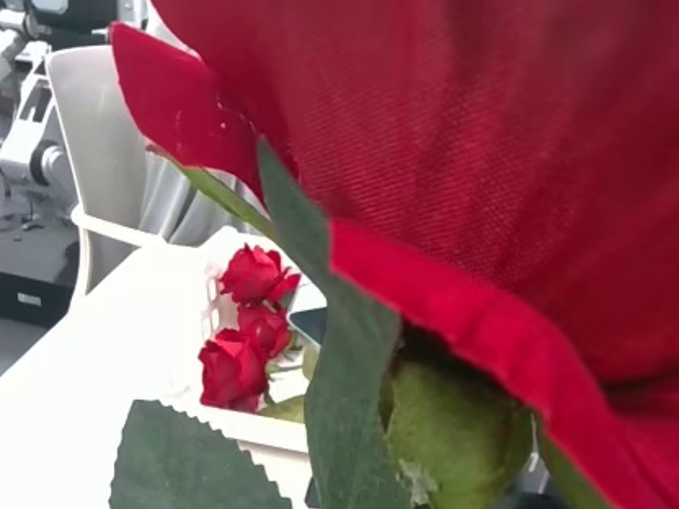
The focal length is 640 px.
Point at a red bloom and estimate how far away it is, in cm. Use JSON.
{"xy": [248, 273], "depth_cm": 72.6}
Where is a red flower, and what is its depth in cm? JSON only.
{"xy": [232, 367], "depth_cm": 62.7}
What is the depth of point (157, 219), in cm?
126.2
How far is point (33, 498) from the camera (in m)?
0.538
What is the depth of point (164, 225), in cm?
119.9
